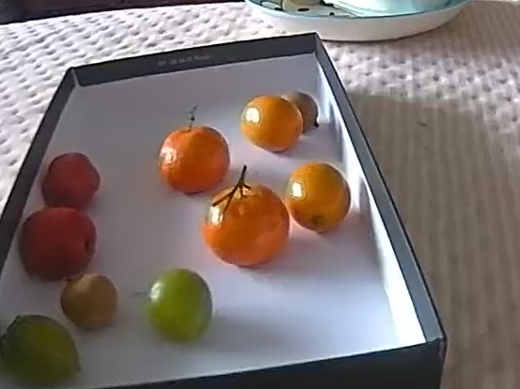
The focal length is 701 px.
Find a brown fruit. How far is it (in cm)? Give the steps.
Position in the image: (89, 301)
Endpoints: (89, 273), (89, 331)
Apparent span = 331 - 273 = 58 px
True span ~ 2.5 cm
Distance = focal length * true span / apparent span = 701 * 2.5 / 58 = 30.2 cm
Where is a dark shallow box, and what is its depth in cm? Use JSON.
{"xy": [376, 223], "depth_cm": 30.7}
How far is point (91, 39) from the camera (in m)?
0.602
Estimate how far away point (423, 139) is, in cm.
41.5
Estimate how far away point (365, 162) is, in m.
0.327
